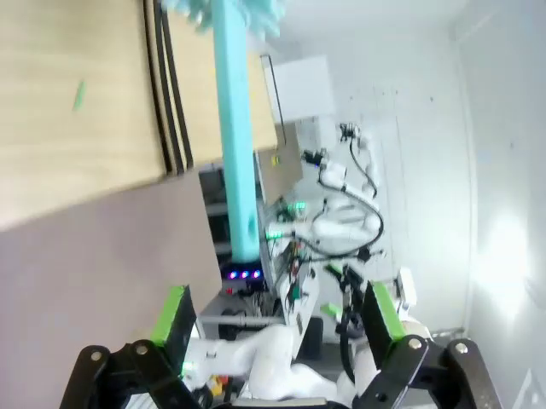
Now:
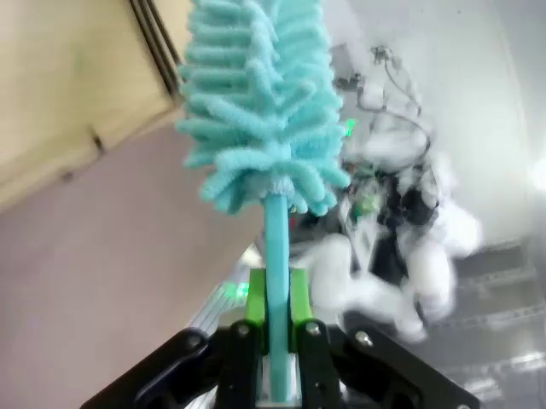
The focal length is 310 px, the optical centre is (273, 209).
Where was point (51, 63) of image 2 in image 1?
[45, 104]
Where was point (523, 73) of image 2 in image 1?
[483, 167]
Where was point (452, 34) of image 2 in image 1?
[420, 122]
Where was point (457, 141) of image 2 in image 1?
[406, 225]
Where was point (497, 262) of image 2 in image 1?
hidden
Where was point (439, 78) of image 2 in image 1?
[399, 163]
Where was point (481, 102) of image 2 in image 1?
[436, 191]
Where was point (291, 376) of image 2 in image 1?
out of view
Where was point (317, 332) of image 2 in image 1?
on the gripper
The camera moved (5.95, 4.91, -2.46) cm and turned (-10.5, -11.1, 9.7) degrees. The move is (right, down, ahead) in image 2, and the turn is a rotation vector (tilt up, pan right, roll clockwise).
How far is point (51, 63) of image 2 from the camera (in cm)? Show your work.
Match in image 1: (45, 104)
Lens distortion: too large to triangulate
Estimated depth ≈ 19.5 cm
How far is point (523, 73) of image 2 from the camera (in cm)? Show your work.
Match in image 1: (483, 167)
Lens distortion: too large to triangulate
Estimated depth ≈ 200.4 cm
